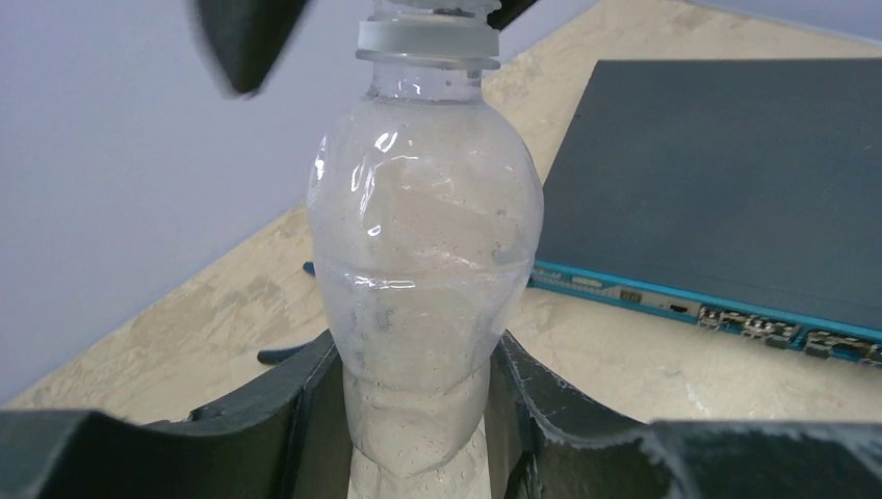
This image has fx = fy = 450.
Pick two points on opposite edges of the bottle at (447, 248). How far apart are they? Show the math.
Real span ≈ 5.1 cm
Edges: (314, 248), (535, 248)
Span in the image = 535 − 314 = 221 px
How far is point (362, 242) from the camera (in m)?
0.093
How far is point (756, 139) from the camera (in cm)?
38.9
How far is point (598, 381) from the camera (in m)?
0.350
